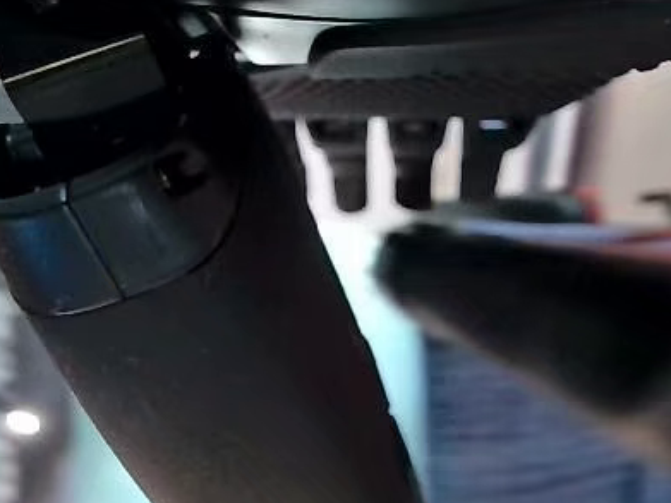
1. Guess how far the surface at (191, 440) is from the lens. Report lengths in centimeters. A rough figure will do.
~7 cm.
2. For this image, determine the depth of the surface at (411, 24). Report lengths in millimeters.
~58 mm.
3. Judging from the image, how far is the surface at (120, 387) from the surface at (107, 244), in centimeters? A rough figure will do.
~2 cm.
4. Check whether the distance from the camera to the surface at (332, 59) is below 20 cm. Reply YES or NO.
YES.
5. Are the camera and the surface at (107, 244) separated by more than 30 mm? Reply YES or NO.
YES.
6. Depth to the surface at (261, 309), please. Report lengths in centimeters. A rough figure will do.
~6 cm.
